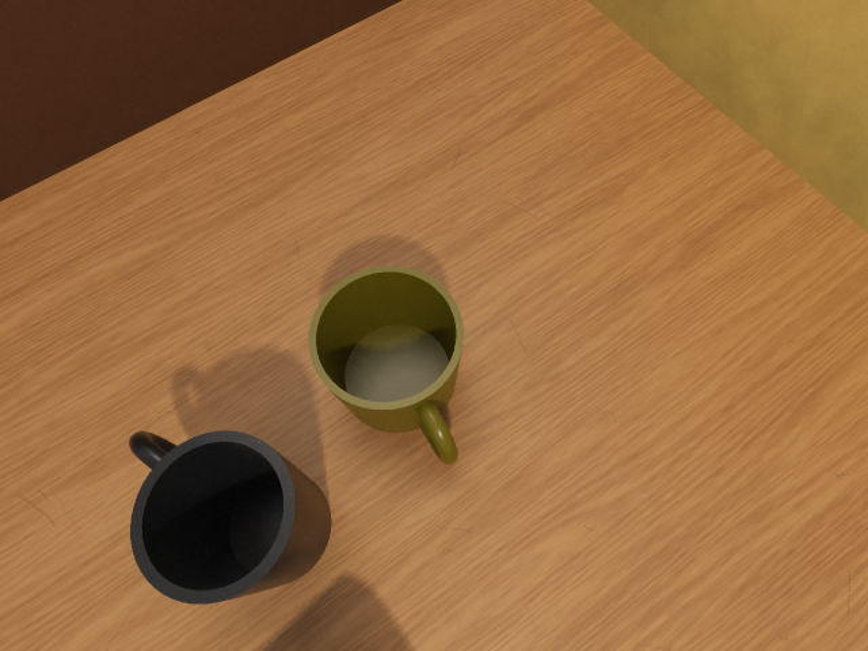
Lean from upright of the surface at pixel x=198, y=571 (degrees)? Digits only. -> 2
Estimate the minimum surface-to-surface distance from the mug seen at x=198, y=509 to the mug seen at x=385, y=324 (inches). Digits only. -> 1.5
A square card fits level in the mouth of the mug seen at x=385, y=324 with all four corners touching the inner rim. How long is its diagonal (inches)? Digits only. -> 2.9
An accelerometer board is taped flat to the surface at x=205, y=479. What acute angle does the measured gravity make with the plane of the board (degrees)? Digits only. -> 2
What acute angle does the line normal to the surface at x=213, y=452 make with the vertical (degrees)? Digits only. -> 89
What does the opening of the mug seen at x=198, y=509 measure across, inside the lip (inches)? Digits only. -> 2.4
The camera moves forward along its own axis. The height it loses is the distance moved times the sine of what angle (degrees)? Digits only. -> 67
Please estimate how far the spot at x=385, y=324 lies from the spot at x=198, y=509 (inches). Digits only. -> 6.0
